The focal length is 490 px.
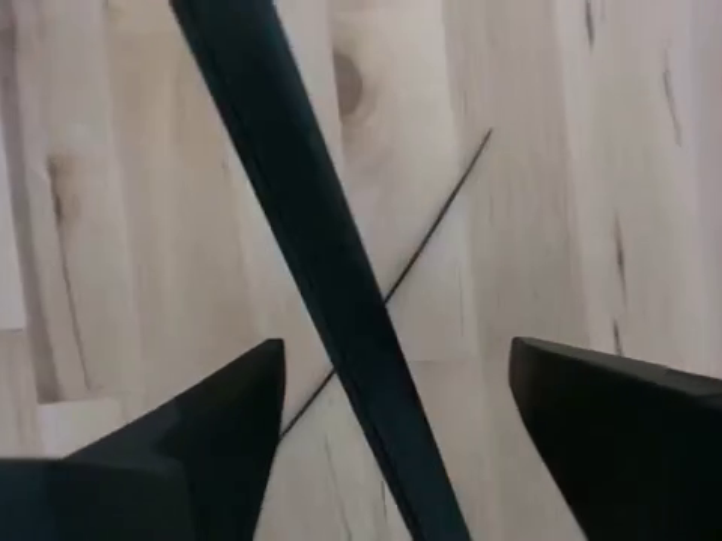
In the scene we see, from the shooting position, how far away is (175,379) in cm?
19.0

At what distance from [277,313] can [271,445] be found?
0.337 ft

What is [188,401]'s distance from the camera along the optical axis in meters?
0.072

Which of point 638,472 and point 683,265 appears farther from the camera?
point 683,265

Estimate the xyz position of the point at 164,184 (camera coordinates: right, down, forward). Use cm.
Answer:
(-7.7, -3.4, 18.9)

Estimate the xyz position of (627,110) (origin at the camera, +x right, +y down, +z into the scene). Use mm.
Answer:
(106, -63, 194)

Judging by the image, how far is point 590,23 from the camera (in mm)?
193

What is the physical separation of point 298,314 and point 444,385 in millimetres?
64

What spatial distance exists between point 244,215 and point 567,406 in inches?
5.56

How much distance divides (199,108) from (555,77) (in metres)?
0.141

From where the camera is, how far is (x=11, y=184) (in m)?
0.187

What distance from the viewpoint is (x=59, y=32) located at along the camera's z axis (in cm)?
18.7

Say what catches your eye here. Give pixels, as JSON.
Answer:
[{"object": "thin dark strand", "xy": [435, 224]}]

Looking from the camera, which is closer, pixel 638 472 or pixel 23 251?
pixel 638 472

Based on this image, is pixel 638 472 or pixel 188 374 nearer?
pixel 638 472

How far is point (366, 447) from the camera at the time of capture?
0.633 feet

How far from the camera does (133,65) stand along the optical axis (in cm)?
18.8

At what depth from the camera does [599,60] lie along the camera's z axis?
19.3cm
